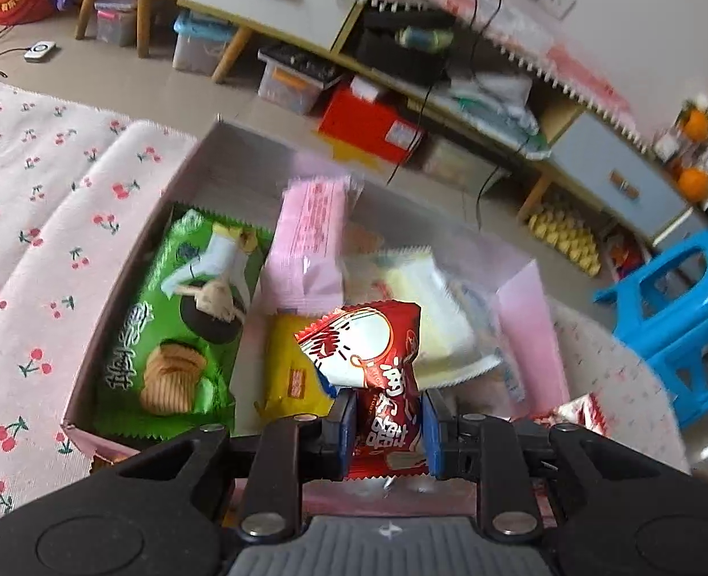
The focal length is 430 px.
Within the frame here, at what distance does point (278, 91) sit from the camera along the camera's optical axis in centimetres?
92.4

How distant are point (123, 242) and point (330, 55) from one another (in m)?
0.774

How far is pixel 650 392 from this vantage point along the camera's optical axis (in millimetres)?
375

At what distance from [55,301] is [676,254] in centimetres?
120.7

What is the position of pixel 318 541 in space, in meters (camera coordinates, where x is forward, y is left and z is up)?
(0.055, 0.006, -0.038)

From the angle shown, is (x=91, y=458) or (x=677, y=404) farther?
(x=677, y=404)

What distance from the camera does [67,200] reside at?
0.211 metres

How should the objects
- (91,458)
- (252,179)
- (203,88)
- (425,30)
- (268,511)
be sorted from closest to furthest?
(268,511) < (91,458) < (252,179) < (425,30) < (203,88)

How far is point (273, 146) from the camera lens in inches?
9.88

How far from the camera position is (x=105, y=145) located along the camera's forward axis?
246 millimetres

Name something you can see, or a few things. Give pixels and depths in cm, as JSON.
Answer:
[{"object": "red snack packet", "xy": [375, 352], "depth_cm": 14.3}, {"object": "pink wafer pack", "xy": [310, 248], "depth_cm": 20.3}, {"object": "yellow pack", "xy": [292, 375], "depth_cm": 18.8}, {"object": "green biscuit pack", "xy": [181, 335], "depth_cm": 15.3}, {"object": "pink box", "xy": [134, 270], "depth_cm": 16.2}, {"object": "blue plastic stool", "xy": [695, 322], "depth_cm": 70.6}]

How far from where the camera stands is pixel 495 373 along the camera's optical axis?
0.224m

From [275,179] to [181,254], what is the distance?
4.45 inches

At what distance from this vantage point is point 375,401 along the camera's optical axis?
0.138 metres

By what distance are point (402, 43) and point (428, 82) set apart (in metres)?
0.118

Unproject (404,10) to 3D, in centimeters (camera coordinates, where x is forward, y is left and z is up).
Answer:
(72.1, -8.9, 55.7)

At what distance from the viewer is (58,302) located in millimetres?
178

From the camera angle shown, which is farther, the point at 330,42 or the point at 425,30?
the point at 330,42
